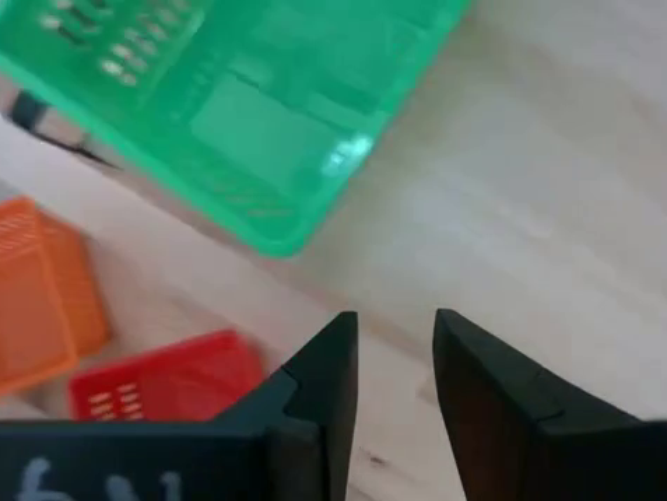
how much behind the surface at column 659, row 280 is the surface at column 84, row 202
Use inches. Format: JSON
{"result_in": 2.0}
camera to the surface at column 141, row 270 distance pls
Use inches. Format: JSON
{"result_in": 13.8}
From this vantage point, how far off is the surface at column 183, row 216, in inches? Format: JSON
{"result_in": 13.8}
what is distance of the surface at column 274, row 76 to the camera
Use inches. Format: JSON
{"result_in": 13.2}
